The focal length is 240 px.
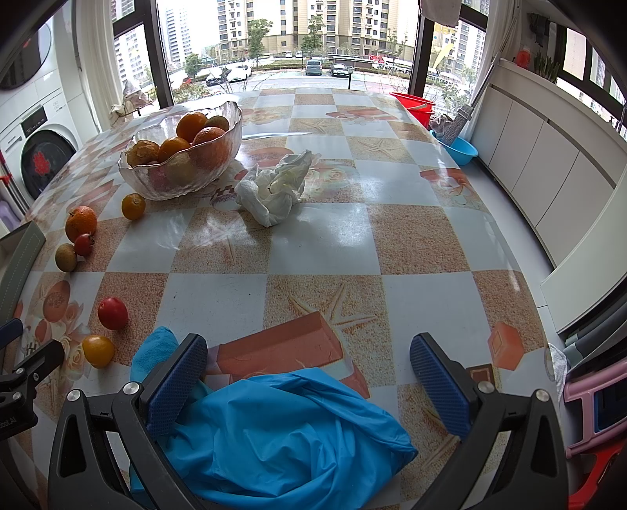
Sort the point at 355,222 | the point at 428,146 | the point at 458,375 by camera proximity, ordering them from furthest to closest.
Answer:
the point at 428,146, the point at 355,222, the point at 458,375

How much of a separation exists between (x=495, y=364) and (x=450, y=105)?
6.434 feet

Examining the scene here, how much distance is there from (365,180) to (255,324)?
144 mm

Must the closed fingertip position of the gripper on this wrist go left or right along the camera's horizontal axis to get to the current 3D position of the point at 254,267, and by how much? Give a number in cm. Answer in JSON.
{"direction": "left", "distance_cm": 3.2}

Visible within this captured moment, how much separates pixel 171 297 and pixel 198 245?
0.133 ft

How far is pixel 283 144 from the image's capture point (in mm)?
231

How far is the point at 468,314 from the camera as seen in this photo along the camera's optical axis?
11.7 centimetres

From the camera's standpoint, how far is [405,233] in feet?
0.51

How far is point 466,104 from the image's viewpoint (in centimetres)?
102.2

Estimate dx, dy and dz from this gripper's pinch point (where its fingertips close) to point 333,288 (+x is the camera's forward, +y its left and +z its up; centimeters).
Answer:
(0.2, -1.4, 2.6)

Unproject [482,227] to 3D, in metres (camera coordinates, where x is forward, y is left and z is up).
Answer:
(0.156, -0.143, 0.033)

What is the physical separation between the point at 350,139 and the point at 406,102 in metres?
1.28

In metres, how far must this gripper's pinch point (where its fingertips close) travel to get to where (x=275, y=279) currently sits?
0.04

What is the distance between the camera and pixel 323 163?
8.09 inches

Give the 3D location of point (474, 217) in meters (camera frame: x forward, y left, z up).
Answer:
(0.163, -0.140, 0.042)

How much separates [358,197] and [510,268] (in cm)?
13.3

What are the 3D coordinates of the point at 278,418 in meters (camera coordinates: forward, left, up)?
(0.076, 0.010, -0.055)

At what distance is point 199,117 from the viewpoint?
0.19m

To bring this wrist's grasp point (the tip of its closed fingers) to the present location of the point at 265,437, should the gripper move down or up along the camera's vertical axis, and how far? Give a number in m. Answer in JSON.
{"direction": "down", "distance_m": 0.023}

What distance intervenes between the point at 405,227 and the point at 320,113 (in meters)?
0.23

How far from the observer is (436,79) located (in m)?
1.26

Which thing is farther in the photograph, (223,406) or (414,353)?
(414,353)

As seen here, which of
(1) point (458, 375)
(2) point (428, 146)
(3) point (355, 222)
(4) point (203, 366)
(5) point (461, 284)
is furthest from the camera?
(2) point (428, 146)

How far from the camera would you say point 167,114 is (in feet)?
1.16

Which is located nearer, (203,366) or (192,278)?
(203,366)

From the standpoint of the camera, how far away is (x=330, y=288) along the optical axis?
0.432 feet
